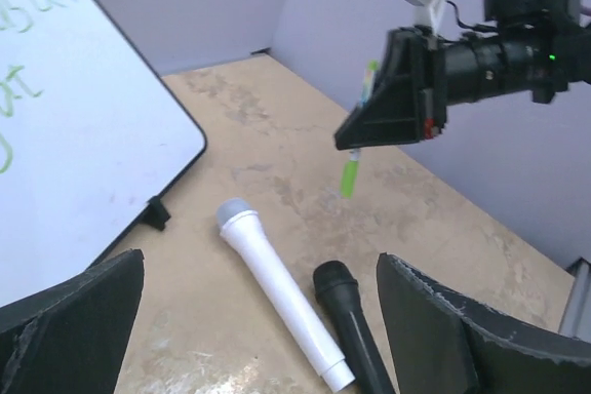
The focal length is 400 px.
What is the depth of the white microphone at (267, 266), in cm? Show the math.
Actual size ≈ 22.8 cm
Endpoints: (224, 203), (349, 383)
Apparent size = sqrt((349 - 224)^2 + (383 - 203)^2) = 219 px
Distance = focal length * actual size / apparent size = 400 * 22.8 / 219 = 41.6 cm
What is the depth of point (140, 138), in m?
0.460
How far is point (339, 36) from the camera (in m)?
0.795
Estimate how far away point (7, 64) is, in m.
0.374
